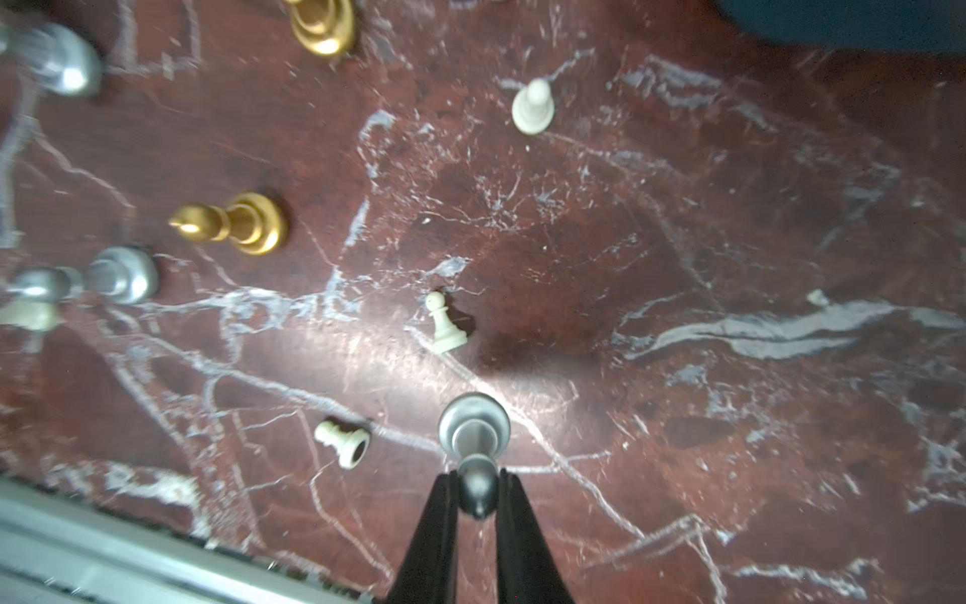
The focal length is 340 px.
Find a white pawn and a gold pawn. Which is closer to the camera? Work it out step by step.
White pawn: at (531, 101), depth ≈ 11.5 cm
Gold pawn: at (249, 223), depth ≈ 14.1 cm
Compare the depths: 11.5 < 14.1
Closer to the camera: white pawn
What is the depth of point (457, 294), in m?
0.15
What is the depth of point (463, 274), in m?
0.15
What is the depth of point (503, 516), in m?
0.08
